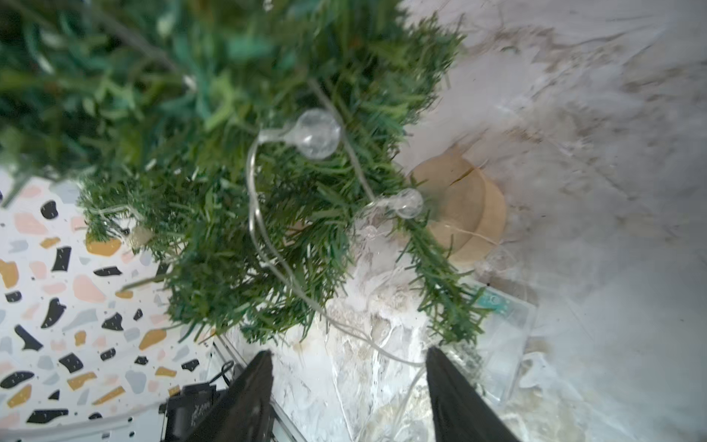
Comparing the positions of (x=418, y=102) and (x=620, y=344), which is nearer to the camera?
(x=418, y=102)

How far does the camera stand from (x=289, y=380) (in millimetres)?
418

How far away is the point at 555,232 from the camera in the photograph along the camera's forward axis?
0.204 m

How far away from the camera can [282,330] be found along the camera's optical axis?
5.90 inches

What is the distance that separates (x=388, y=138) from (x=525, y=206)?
0.558ft

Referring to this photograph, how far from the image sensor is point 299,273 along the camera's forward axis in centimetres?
14.7

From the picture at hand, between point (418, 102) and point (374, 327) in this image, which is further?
point (374, 327)

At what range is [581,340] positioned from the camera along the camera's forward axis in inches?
7.11

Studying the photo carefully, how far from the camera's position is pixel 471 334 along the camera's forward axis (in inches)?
5.74

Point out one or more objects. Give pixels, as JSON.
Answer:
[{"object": "transparent-wire string light", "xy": [318, 133]}]

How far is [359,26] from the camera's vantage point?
0.088 m

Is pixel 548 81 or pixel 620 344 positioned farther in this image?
pixel 548 81

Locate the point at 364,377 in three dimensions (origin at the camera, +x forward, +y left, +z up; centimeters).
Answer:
(30.9, -1.4, -18.0)

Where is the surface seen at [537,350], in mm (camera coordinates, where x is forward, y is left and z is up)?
(197, -142, -94)

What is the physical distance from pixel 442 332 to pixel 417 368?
134 mm

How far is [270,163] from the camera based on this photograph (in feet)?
0.336

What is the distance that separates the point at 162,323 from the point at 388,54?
0.832 meters

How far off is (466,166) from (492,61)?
140mm
